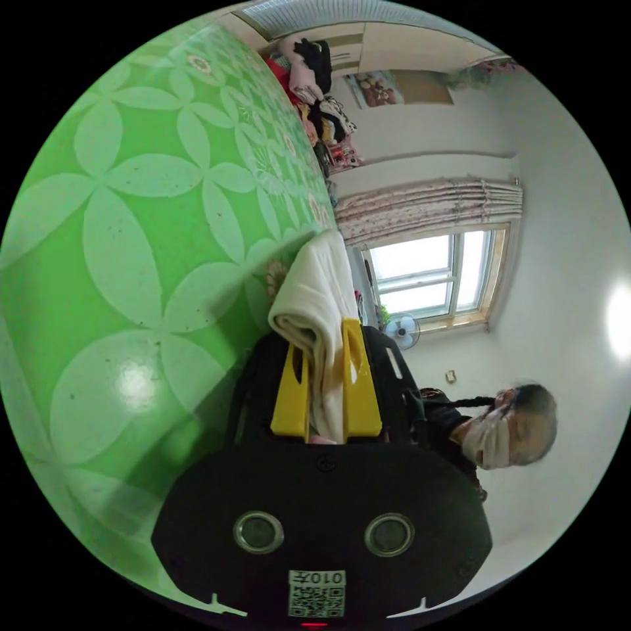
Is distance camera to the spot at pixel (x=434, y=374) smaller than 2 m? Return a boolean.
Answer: False
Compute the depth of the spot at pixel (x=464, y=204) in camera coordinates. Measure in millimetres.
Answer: 1493 mm
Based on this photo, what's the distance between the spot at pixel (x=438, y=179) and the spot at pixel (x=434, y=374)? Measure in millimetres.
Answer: 3053 mm
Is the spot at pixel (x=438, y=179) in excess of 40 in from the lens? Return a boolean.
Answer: True
